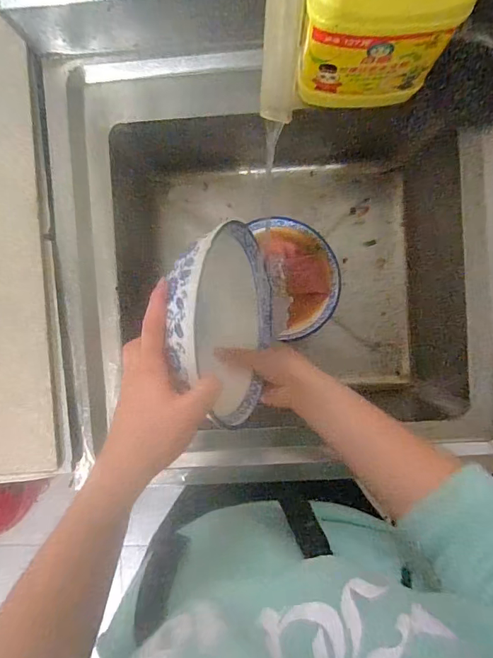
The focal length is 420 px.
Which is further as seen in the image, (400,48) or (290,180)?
(290,180)

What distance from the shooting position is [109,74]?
0.531m

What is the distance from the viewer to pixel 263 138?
702 mm

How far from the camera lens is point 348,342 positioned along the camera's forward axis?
0.764 metres

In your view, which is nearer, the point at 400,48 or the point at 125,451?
the point at 125,451

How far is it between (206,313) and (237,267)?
0.065 metres

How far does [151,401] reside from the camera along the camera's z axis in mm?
337

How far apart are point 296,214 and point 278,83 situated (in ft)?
1.661

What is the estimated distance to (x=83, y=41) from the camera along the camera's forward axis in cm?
50.0

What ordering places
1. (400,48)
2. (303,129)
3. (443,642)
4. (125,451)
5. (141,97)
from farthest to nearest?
(303,129)
(141,97)
(400,48)
(125,451)
(443,642)

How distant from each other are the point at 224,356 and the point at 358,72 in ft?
1.125

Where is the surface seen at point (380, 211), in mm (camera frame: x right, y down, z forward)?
(236, -208, 726)

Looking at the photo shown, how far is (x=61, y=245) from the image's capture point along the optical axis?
1.782ft

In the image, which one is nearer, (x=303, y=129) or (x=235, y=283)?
(x=235, y=283)

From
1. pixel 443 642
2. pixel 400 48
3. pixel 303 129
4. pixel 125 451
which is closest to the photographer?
pixel 443 642

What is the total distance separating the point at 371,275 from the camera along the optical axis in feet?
2.464

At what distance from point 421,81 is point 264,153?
311 millimetres

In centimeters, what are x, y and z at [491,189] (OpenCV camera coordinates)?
(30.6, -17.6, 51.5)

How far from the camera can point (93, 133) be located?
54.0 cm

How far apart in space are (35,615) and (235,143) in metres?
0.669

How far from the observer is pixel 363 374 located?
29.70 inches

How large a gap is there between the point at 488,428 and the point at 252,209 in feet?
1.669

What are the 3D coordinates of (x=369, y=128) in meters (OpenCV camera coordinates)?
(0.202, -0.332, 0.675)
